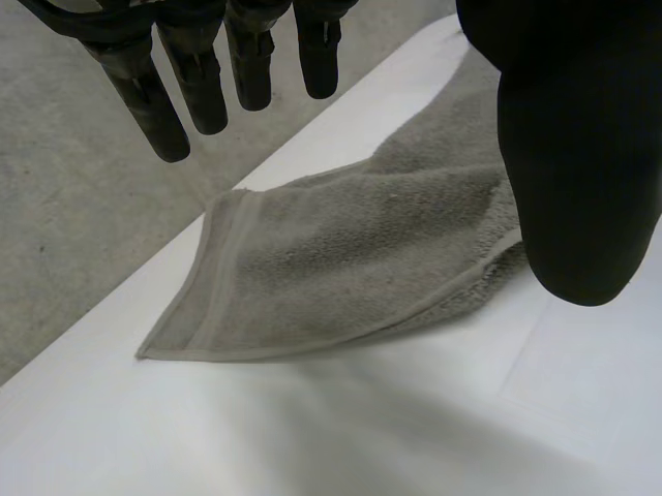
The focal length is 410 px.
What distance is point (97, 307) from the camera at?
55.2 cm.

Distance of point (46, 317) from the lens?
The depth is 52.6 cm.

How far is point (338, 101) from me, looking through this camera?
Point (338, 101) sits about 75.5 cm away.

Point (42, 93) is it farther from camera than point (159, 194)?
Nope.

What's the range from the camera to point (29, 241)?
50.4 cm.

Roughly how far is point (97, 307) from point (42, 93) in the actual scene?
It comes to 27.9 cm.

